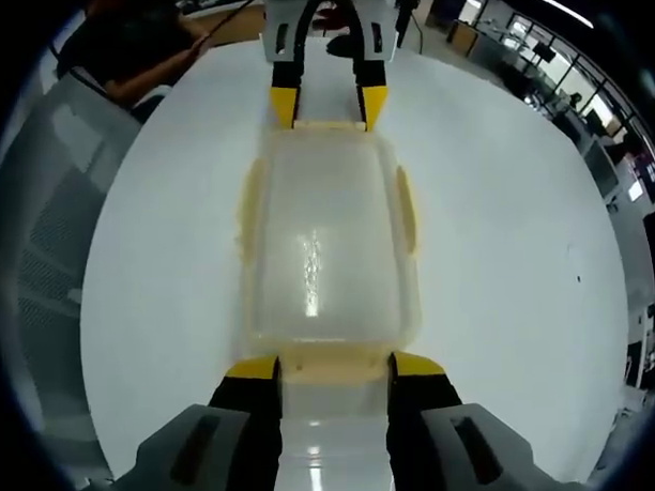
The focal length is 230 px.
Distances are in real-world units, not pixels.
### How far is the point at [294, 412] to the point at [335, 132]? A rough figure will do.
0.22 m

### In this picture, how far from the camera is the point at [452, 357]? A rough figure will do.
0.13 m

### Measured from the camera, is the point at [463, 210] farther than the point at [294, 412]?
yes

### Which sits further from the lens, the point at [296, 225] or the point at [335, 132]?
the point at [335, 132]

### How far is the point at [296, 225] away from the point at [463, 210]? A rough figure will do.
0.14 m

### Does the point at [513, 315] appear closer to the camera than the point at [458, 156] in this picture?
yes

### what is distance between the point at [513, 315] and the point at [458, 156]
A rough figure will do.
0.17 m

